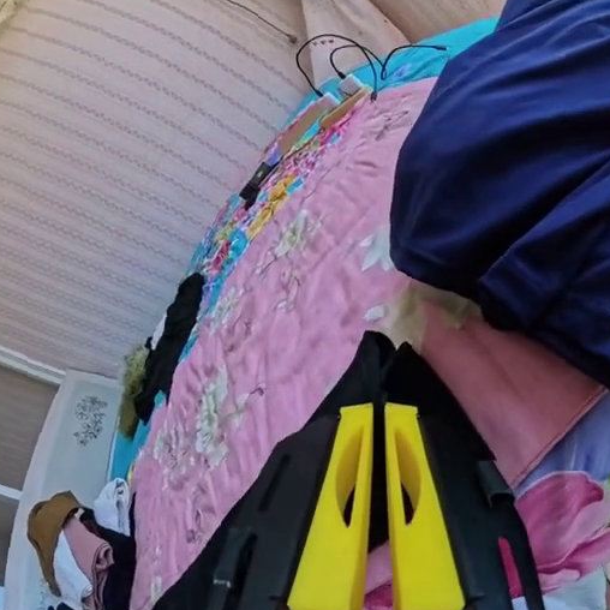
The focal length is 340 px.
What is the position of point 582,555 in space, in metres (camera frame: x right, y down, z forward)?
(0.205, 0.174, 0.144)

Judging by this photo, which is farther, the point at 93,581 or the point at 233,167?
the point at 233,167

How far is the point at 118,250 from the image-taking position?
206.8cm

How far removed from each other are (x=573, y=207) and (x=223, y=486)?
0.561 meters

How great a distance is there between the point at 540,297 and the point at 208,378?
29.94 inches

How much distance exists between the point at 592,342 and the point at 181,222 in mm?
2254

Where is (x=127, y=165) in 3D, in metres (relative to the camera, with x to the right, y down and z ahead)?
(-1.055, -0.876, 1.877)

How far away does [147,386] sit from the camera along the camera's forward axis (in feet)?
4.564

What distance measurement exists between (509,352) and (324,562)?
0.213 metres

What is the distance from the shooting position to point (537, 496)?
0.523ft

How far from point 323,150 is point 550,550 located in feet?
3.411

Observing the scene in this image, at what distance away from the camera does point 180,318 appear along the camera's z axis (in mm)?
1315

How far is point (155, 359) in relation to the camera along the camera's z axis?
144.0 centimetres

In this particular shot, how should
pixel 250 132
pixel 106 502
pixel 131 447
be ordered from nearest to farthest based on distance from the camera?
pixel 106 502 → pixel 131 447 → pixel 250 132

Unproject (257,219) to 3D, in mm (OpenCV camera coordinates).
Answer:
(-160, -288, 1143)

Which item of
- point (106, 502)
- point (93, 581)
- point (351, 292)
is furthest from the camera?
point (106, 502)

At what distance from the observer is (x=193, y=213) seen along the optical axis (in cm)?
211.5

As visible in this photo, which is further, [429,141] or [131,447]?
[131,447]

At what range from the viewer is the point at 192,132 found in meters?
1.904

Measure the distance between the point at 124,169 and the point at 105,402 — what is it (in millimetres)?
1526

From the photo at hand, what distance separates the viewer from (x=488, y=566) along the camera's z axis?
0.152 ft

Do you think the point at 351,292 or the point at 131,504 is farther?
the point at 131,504

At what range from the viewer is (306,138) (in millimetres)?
1234
